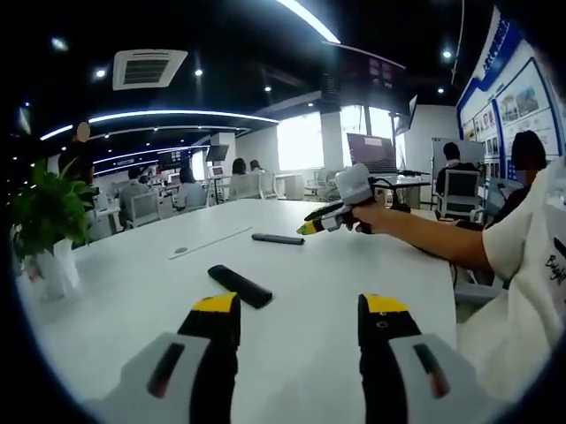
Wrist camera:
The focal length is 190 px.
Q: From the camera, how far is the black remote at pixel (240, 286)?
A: 10.7 inches
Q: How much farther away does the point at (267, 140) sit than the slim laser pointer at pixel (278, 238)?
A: 207.5 inches
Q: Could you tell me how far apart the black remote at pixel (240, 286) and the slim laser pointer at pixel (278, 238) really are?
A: 8.4 inches
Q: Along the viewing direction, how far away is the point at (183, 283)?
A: 11.6 inches
